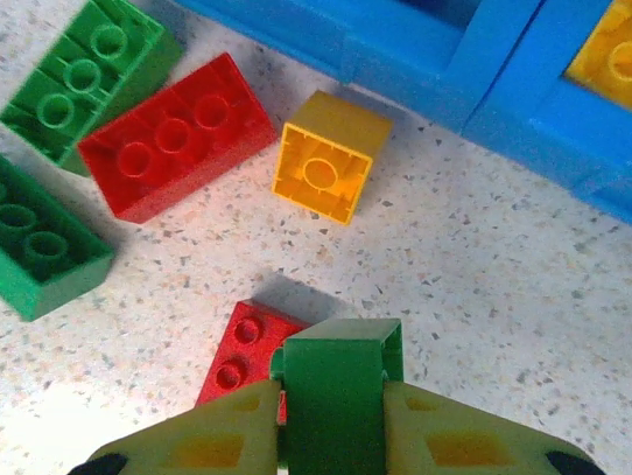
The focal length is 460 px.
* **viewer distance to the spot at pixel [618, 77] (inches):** 6
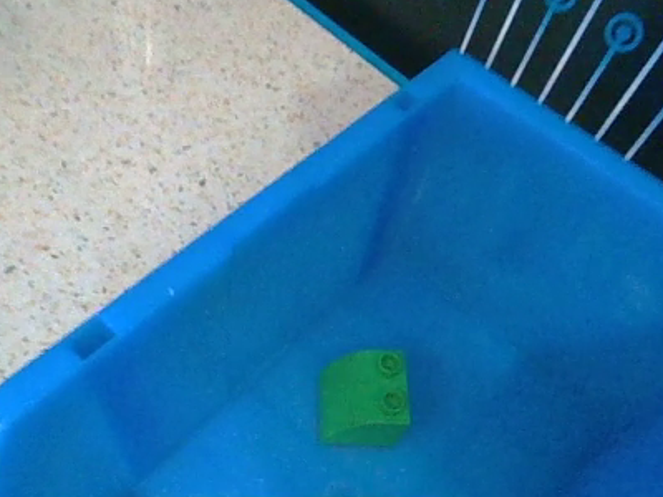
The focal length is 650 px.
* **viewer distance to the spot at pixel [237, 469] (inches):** 10
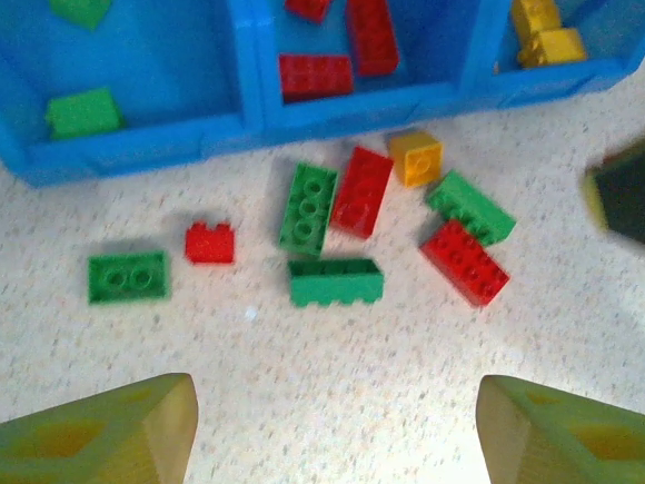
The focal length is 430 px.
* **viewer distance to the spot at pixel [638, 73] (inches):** 16
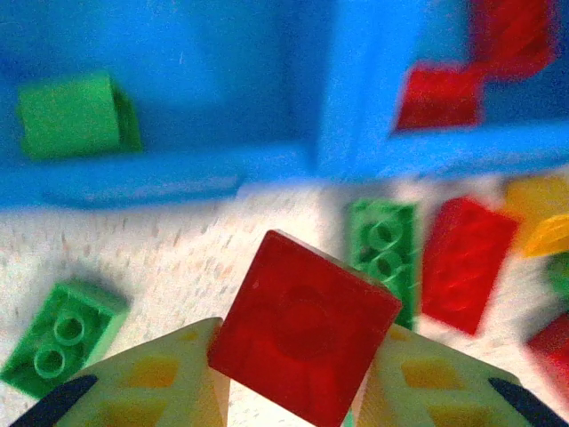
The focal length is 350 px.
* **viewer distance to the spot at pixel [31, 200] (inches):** 5
